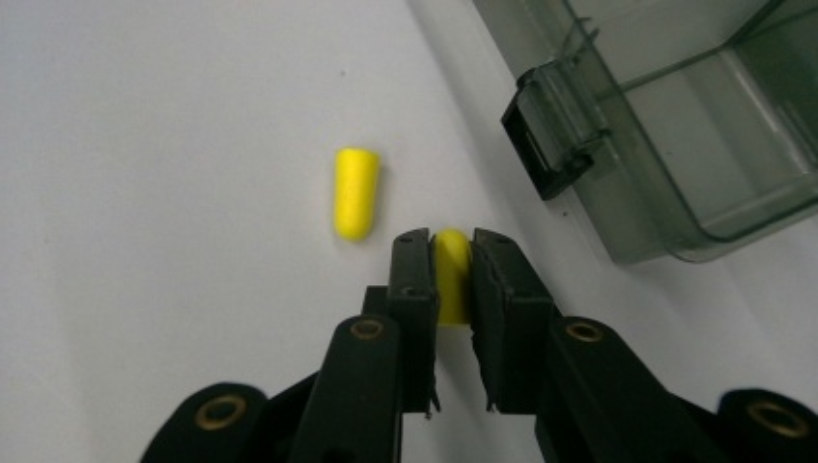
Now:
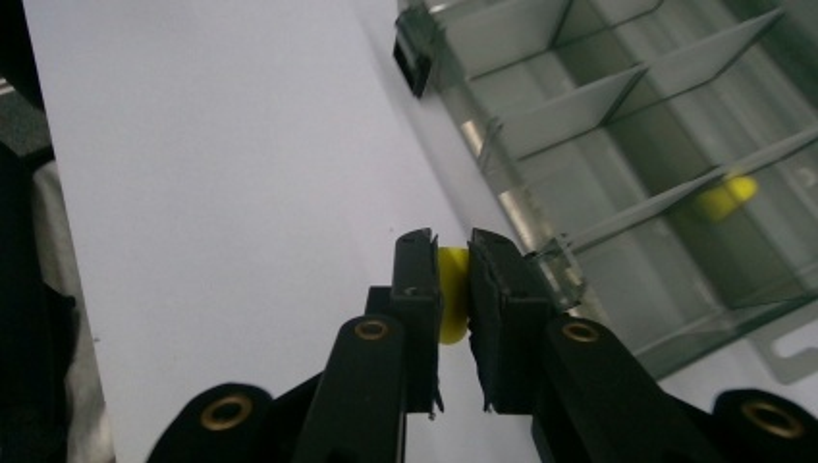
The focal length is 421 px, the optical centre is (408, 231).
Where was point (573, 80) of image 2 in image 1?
out of view
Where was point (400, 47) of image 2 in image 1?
out of view
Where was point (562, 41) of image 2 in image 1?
out of view
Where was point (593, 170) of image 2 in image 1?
out of view
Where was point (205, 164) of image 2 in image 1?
out of view
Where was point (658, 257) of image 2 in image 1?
[722, 107]
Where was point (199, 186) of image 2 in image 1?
[86, 19]
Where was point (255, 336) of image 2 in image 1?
[153, 212]
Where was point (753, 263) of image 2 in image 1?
out of view
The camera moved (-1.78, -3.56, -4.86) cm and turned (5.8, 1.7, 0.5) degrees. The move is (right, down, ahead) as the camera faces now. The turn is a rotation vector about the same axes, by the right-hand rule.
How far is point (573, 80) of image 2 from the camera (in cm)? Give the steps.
Same point in image 1: out of view, so can't triangulate
Depth: about 20.2 cm
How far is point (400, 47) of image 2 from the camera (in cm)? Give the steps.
Same point in image 1: out of view, so can't triangulate
Depth: about 19.1 cm
